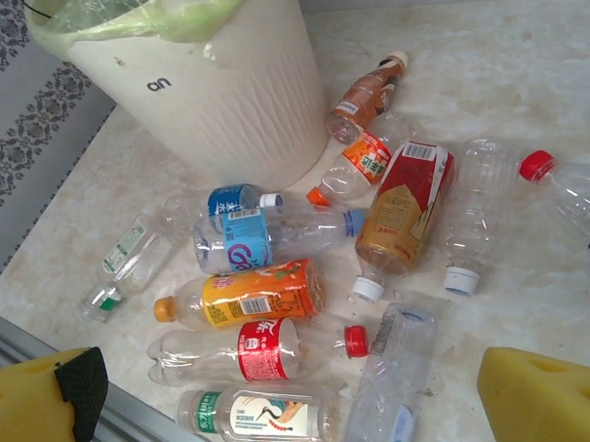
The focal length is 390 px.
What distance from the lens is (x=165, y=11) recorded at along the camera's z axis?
29.4cm

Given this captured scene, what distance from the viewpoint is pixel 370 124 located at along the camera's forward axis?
494mm

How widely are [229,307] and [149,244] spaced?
0.543 ft

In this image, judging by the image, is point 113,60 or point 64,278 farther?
point 64,278

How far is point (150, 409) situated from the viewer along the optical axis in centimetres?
45.7

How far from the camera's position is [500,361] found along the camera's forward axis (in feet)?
0.279

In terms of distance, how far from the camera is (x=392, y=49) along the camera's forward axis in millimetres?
602

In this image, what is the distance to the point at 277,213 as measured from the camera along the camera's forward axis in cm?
47.4

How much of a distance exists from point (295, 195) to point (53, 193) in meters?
0.561

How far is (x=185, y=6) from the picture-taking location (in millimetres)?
297

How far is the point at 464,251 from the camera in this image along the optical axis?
1.232ft

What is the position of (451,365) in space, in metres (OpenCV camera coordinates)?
(0.151, 0.140, 0.371)

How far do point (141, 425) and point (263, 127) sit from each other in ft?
1.249

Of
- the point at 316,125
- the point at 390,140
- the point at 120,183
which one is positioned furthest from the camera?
the point at 120,183

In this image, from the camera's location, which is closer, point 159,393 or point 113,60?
point 113,60

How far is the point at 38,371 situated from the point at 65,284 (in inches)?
24.17

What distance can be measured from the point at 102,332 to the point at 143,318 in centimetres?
6.9

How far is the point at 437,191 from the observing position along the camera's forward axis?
15.95 inches

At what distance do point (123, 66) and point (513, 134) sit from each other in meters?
0.437

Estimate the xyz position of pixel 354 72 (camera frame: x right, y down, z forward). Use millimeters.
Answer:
(94, -234, 606)

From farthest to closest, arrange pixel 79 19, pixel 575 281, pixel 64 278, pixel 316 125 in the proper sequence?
pixel 64 278 → pixel 316 125 → pixel 575 281 → pixel 79 19

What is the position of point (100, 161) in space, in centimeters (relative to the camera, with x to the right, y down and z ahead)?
(-37.2, -11.4, 72.6)

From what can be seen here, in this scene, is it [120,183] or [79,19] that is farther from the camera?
[120,183]
